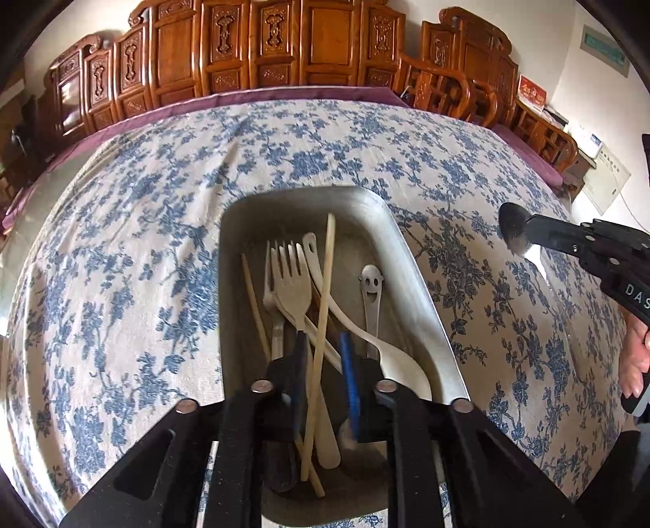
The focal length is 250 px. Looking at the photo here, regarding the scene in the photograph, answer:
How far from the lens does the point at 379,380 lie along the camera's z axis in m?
0.083

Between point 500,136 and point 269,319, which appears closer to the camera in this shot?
point 269,319

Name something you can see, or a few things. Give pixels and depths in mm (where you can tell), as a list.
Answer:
- metal spoon (512, 227): 133 mm
- pale chopstick (322, 308)
- blue-flowered cloth (121, 243): 203 mm
- white spoon (389, 353): 144 mm
- cream fork (291, 280): 176 mm
- metal tray (406, 254): 156 mm

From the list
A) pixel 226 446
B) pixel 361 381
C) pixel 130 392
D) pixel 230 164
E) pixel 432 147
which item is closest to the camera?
pixel 226 446

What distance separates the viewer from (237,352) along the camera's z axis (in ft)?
0.473

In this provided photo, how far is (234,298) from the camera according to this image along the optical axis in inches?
6.56

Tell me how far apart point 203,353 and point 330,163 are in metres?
0.260

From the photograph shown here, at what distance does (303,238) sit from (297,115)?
1.069 feet

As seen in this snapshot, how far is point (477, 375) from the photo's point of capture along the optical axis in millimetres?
164

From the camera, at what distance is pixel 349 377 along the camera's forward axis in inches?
3.40

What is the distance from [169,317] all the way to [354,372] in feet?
0.518

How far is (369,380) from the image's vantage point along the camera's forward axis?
0.083 meters

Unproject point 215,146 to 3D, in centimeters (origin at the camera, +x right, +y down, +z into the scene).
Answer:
(-16.5, -19.6, 31.4)

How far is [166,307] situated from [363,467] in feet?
0.622

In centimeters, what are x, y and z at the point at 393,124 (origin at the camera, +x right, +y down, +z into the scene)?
(13.2, -29.3, 40.3)

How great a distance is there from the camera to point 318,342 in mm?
156

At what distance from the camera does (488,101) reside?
0.539 meters

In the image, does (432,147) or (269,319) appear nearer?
(269,319)
